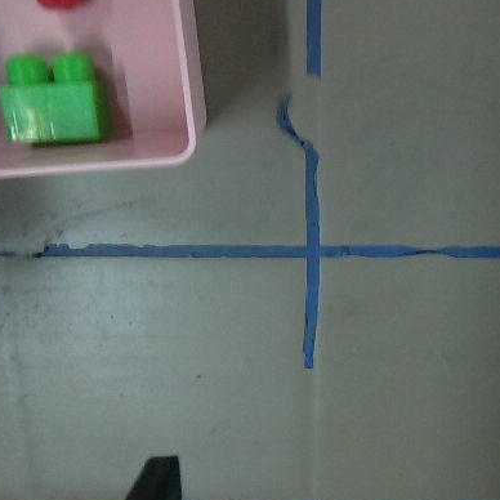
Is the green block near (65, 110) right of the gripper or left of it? left
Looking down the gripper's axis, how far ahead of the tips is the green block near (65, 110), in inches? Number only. 10.1
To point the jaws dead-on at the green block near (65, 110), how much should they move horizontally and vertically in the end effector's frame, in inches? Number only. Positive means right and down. [-7.2, -5.2]
